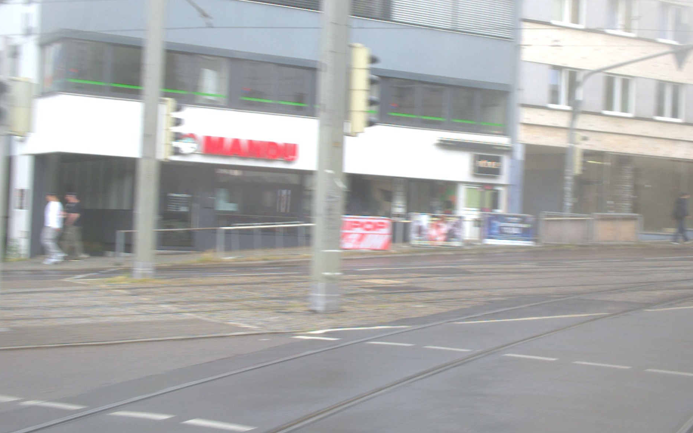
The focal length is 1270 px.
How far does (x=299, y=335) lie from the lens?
44.1 ft

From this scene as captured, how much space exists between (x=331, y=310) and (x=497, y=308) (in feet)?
7.95

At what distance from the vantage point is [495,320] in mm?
14966

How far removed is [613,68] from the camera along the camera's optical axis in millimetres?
37659

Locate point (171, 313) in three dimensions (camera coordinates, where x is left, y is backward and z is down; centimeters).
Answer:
(222, -1597, 122)

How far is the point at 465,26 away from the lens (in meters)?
39.8

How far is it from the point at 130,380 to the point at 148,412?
1.65m

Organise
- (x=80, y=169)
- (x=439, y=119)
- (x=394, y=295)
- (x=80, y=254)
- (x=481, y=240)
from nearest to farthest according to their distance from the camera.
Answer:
(x=394, y=295) < (x=80, y=254) < (x=481, y=240) < (x=439, y=119) < (x=80, y=169)

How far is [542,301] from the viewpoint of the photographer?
17703 mm

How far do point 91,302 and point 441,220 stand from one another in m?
18.7

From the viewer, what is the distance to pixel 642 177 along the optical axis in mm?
51054

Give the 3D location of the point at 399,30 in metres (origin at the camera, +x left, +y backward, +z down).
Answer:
(-1.62, -38.34, -5.61)

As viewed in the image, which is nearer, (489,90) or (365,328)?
(365,328)

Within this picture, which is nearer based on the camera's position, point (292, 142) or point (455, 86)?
point (292, 142)

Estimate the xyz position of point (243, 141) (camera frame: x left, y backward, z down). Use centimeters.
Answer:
(289, -3549, -209)

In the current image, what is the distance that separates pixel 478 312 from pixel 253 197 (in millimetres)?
26075

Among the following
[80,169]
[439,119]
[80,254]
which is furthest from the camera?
[80,169]

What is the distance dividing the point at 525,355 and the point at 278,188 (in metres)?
26.0

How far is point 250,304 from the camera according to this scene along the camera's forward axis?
17.3 metres

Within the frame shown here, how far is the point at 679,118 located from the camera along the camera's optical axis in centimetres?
4444

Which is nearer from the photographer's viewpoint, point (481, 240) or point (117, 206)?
point (481, 240)

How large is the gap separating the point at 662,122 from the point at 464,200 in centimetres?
860

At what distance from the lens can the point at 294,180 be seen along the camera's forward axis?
38.3 m
